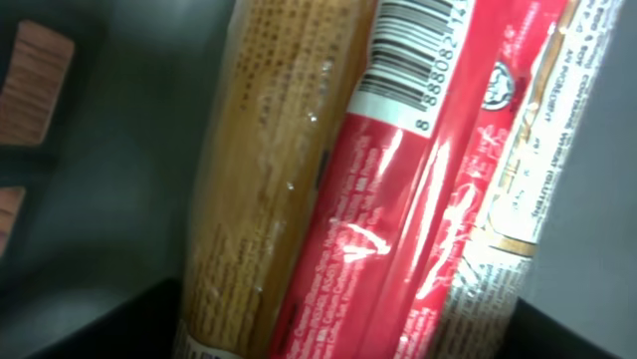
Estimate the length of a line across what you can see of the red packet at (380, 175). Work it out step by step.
Real span ≈ 2.2 cm
Opposite edges: (332, 160), (448, 198)
Span in pixels = √((448 - 332)² + (198 - 160)²) = 122 px
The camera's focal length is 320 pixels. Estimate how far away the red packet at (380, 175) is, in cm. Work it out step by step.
Depth = focal length × real span / span in pixels = 320 × 2.2 / 122 = 5.8 cm
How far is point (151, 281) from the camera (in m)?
0.09
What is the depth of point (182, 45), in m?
0.09
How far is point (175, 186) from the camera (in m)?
0.09
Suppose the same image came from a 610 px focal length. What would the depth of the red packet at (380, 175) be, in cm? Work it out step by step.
Depth = focal length × real span / span in pixels = 610 × 2.2 / 122 = 11.0 cm
